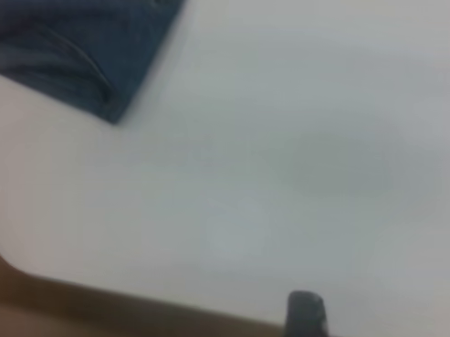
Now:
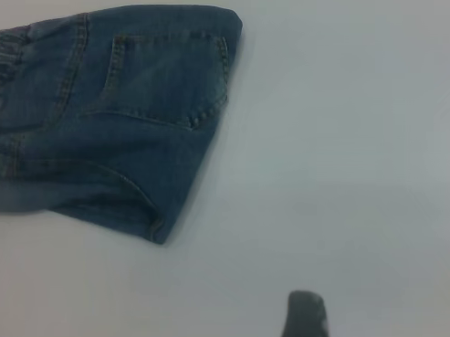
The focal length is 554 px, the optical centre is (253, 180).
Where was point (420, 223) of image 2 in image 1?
[375, 130]
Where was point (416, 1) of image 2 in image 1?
out of view
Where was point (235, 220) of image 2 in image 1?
[192, 108]
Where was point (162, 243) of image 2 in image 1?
[115, 123]
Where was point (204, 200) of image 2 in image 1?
[162, 83]
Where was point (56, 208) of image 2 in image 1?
[3, 73]
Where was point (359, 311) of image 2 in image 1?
[303, 210]
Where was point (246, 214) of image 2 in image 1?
[205, 102]
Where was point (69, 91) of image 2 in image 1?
out of view
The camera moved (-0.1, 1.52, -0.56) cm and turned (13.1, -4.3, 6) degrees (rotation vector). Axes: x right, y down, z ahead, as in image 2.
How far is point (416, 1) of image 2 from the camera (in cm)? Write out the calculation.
Same point in image 1: out of view, so can't triangulate
Estimated depth: about 56.5 cm
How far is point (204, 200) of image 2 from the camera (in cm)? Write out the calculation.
Same point in image 1: (162, 83)
Lens distortion: small
With the camera's turn undone = (162, 83) rotated by (-13.1, 4.3, -6) degrees = (202, 218)
Shift in y = 218 - 200 = 18 px
Pixels from centre = 218 - 180 = 38 px
Depth = (focal length * move down - pixels from centre * move ahead) / shift = (554 * 1.52 - 38 * (-0.56)) / 18 = (842.08 - (-21.28)) / 18 = 863.36 / 18 = 48.0 cm
